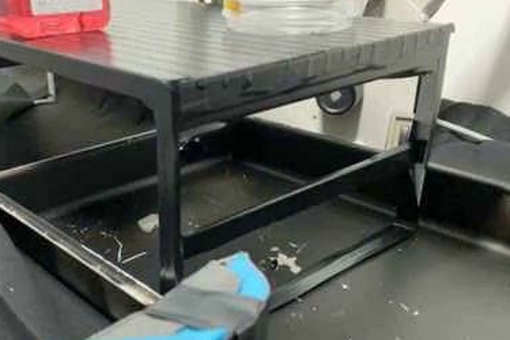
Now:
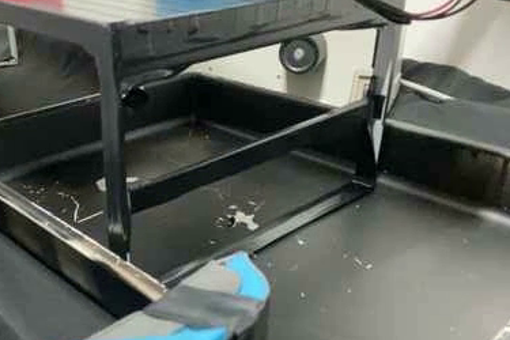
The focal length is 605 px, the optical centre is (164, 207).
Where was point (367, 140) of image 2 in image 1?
[409, 184]
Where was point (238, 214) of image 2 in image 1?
[280, 256]
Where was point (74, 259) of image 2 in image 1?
[128, 304]
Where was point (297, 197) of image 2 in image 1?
[338, 240]
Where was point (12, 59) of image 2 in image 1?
[50, 96]
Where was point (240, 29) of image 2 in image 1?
[290, 81]
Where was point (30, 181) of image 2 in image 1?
[73, 220]
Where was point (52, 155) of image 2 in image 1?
[94, 195]
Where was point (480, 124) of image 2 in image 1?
out of view
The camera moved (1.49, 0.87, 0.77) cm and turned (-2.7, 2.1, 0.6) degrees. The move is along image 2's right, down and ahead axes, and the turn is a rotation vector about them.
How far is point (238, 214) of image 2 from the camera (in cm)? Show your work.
In image 1: (280, 256)
Lens distortion: small
Without the rotation = (280, 256) rotated by (2.7, -2.1, -0.6) degrees = (257, 226)
Parallax in x = 257 − 238 = 19 px
Pixels from centre = 257 − 164 = 93 px
Depth = (focal length × move right − pixels from centre × move ahead) ÷ parallax = (605 × 1.49 − 93 × 0.77) ÷ 19 = (901.45 − 71.61) ÷ 19 = 829.84 ÷ 19 = 43.7 cm
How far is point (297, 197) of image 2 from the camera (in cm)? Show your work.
In image 1: (338, 240)
Lens distortion: small
Without the rotation = (338, 240) rotated by (2.7, -2.1, -0.6) degrees = (314, 210)
Parallax in x = 314 − 297 = 17 px
Pixels from centre = 314 − 164 = 150 px
Depth = (focal length × move right − pixels from centre × move ahead) ÷ parallax = (605 × 1.49 − 150 × 0.77) ÷ 17 = (901.45 − 115.5) ÷ 17 = 785.95 ÷ 17 = 46.2 cm
